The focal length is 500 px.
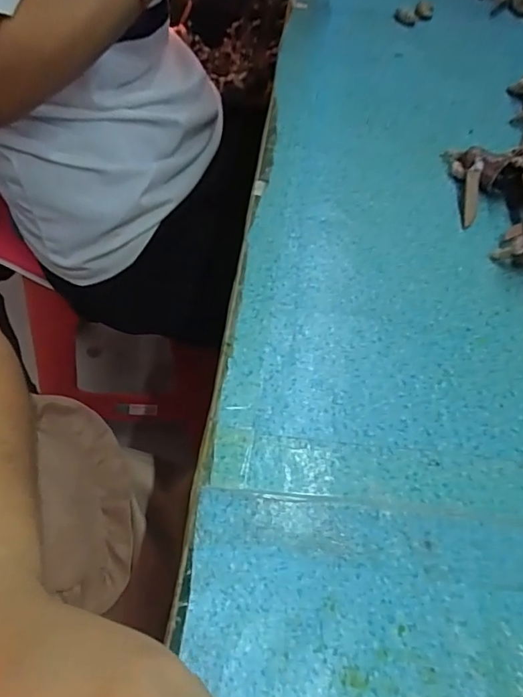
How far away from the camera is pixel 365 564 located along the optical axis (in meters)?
0.226

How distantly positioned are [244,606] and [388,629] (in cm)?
6.5

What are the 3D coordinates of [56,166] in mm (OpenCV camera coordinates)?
(-195, -169, 485)

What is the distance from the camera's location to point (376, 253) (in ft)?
1.179

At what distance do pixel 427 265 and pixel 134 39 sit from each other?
34.4 centimetres

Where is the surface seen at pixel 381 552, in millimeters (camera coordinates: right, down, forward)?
(57, 98, 231)

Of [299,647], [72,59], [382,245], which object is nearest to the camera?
[299,647]

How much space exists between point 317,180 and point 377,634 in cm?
31.3

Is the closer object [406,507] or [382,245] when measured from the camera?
[406,507]

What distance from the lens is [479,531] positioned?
9.60 inches

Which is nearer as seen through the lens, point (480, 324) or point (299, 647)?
point (299, 647)

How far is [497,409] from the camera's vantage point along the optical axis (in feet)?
0.955

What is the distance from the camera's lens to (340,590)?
0.217 metres

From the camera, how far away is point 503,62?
0.528 m

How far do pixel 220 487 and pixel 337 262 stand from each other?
17.6 cm

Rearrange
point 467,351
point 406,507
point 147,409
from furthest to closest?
point 147,409, point 467,351, point 406,507

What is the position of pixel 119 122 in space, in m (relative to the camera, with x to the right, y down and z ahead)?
(-0.139, -0.214, 0.508)

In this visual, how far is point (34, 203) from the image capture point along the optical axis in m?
0.505

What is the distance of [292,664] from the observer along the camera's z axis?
7.69 inches

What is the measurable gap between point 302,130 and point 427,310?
19.5cm

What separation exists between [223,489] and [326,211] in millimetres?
223

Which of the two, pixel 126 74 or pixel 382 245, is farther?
pixel 126 74

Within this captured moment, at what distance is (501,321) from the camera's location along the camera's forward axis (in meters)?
0.332
